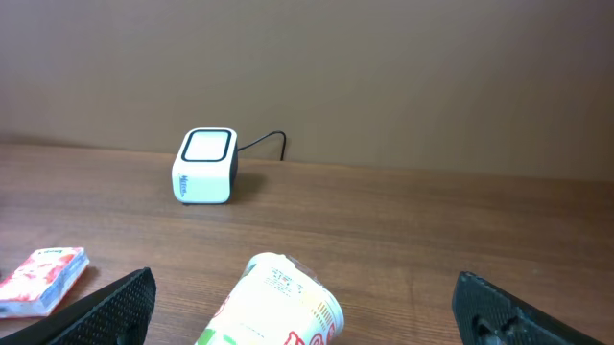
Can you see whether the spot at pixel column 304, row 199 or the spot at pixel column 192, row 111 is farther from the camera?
the spot at pixel column 192, row 111
